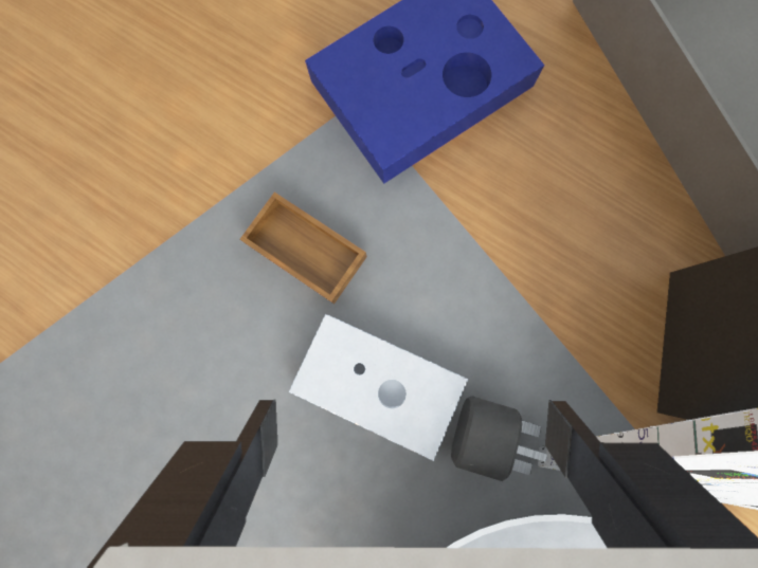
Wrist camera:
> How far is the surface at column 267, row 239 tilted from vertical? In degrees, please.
90 deg
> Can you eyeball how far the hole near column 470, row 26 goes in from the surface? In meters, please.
0.004 m
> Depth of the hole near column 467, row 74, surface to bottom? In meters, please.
0.014 m
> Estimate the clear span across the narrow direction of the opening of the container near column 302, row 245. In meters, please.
0.031 m
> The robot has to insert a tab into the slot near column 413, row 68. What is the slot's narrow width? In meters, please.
0.008 m
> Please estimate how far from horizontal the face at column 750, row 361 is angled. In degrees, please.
90 deg
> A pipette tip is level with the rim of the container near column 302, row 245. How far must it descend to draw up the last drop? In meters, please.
0.011 m
